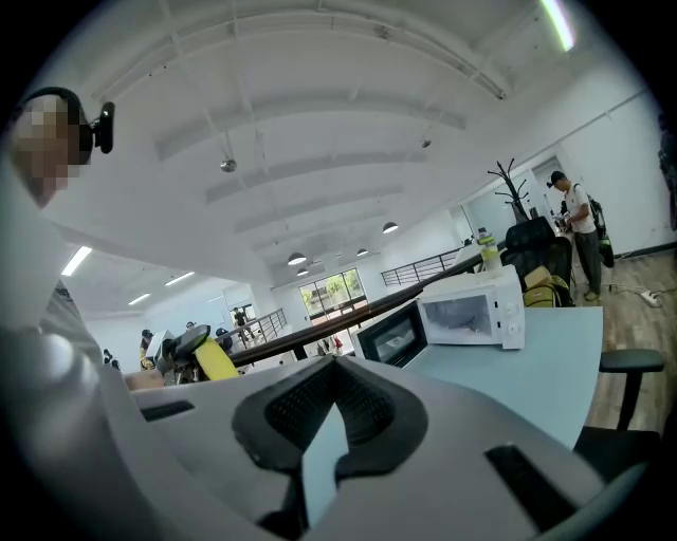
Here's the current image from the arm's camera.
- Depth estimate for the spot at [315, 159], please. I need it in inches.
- ~110.3 in
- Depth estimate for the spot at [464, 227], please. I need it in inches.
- ~173.4 in
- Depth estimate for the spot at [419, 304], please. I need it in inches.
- ~25.9 in
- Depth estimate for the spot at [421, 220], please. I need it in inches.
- ~198.3 in
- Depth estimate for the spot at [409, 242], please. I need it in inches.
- ~237.0 in
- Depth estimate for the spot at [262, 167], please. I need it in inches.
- ~97.9 in
